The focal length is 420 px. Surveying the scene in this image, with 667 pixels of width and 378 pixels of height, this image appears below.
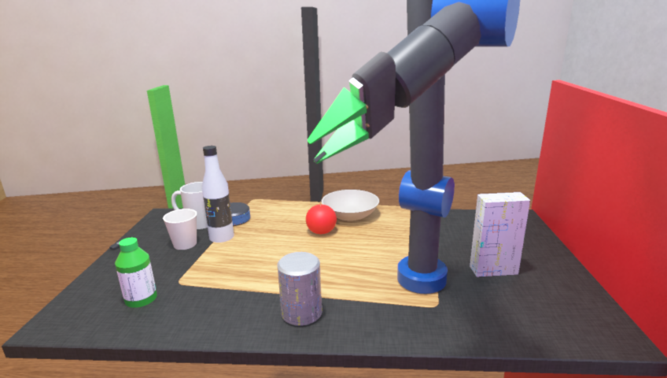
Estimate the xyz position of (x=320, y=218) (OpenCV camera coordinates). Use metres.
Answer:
(-0.031, 0.071, 1.013)

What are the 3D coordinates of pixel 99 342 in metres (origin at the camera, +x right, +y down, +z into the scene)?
(-0.394, 0.259, 0.711)

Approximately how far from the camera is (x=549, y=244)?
97.9cm

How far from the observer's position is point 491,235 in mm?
829

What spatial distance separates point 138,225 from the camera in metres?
1.125

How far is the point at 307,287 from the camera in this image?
2.323ft

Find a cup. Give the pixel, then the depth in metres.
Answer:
(182, 229), 0.971 metres

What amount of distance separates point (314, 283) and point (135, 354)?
0.318m

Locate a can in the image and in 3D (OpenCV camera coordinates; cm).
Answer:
(300, 288), at (-5.6, 16.6, 70.5)

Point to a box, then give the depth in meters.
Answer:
(499, 234), 0.830 meters

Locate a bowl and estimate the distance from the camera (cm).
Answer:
(351,204), 119.4 cm

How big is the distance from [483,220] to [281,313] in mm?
419

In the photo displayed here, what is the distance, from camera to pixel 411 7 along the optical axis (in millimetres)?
612

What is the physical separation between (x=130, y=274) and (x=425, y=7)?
67.2 cm

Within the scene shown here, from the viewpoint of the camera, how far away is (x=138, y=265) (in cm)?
77.3

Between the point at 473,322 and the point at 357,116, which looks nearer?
the point at 357,116

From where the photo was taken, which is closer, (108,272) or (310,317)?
(310,317)

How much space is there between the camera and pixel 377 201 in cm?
113.7

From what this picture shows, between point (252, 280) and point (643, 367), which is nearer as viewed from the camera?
point (643, 367)

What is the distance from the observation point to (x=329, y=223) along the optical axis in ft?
3.350

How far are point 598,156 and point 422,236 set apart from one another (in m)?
0.394
